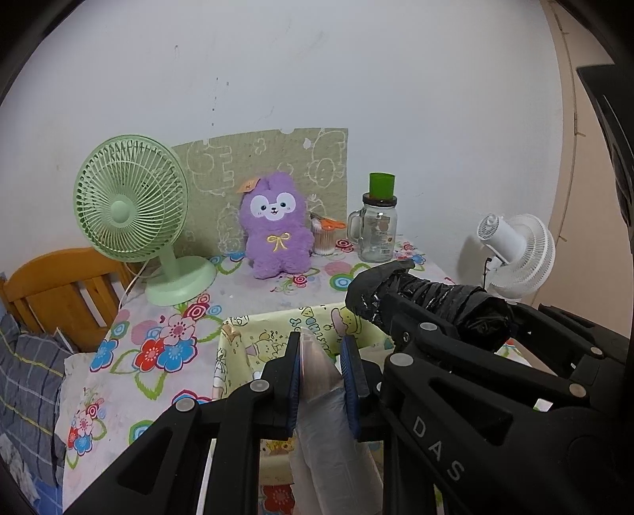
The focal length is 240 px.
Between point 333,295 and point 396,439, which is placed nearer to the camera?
point 396,439

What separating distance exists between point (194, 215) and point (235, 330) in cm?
39.7

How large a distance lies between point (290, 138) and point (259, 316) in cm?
41.3

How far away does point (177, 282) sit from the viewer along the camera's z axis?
17.01 inches

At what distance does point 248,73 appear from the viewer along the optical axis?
1.193 feet

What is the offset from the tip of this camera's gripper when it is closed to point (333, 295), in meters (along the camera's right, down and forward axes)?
(0.025, -0.002, 0.298)

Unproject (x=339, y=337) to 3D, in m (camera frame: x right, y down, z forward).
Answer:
(0.023, 0.069, 0.269)

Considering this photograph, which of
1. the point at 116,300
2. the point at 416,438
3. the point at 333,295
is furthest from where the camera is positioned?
the point at 116,300

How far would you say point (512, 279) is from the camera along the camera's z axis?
0.560 m

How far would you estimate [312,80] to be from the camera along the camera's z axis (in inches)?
15.85

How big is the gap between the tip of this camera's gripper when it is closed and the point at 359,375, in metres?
0.053

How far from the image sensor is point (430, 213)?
64.7 centimetres

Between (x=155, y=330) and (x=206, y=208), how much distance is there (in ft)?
0.986

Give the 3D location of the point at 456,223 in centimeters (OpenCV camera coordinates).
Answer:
(44.1, -17.3, 68.6)

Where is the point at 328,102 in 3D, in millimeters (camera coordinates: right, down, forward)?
(20, -386, 440)

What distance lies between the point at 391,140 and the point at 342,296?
16.02 inches

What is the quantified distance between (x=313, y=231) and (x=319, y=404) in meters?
0.466

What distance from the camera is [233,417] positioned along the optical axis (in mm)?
57

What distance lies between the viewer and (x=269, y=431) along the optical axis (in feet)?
0.201

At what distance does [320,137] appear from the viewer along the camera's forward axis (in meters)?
0.483

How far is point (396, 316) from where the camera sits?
0.113 meters

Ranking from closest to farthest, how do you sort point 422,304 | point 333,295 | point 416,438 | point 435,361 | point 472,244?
point 416,438 → point 435,361 → point 422,304 → point 333,295 → point 472,244

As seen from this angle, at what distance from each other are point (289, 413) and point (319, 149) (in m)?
0.543

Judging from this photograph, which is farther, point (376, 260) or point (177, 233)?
point (376, 260)

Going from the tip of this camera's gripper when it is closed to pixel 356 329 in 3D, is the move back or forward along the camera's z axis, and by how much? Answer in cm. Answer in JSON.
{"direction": "forward", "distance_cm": 13.7}

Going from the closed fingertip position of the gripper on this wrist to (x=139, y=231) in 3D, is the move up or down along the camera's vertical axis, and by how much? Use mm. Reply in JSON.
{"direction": "up", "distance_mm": 103}

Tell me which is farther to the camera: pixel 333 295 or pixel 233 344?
pixel 333 295
